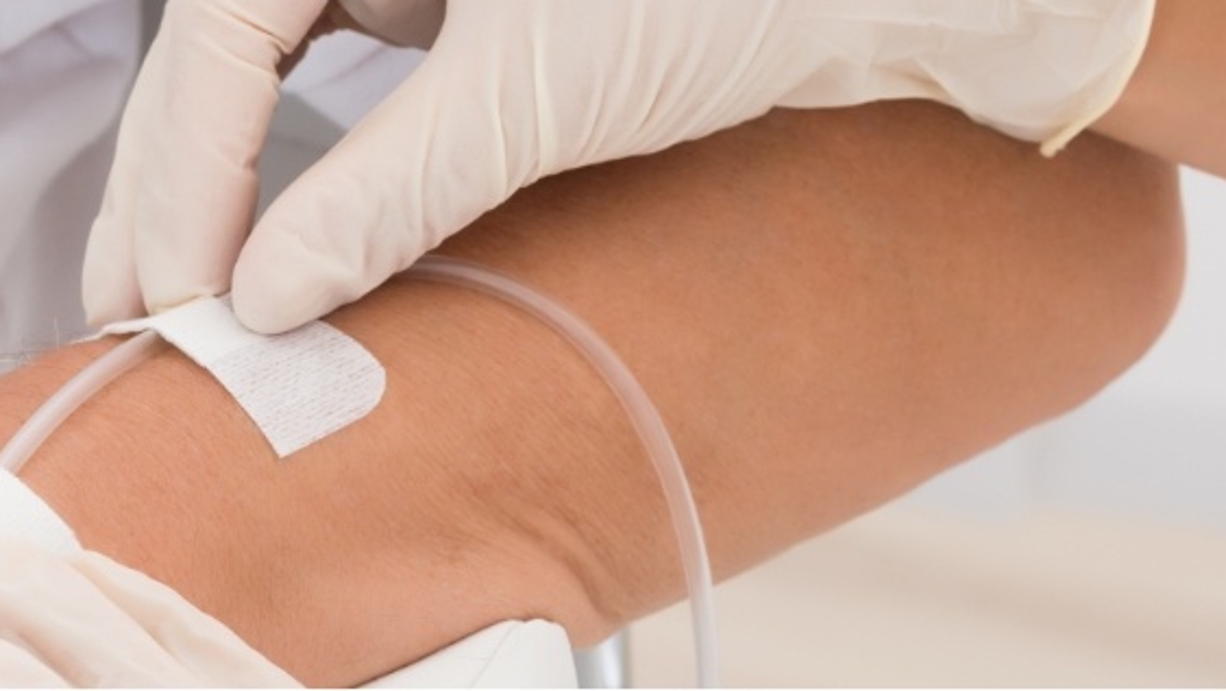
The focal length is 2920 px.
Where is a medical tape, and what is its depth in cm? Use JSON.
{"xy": [273, 371], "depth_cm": 53.7}
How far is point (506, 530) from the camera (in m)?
0.55
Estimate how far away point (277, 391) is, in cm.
53.4
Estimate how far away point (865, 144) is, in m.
0.58
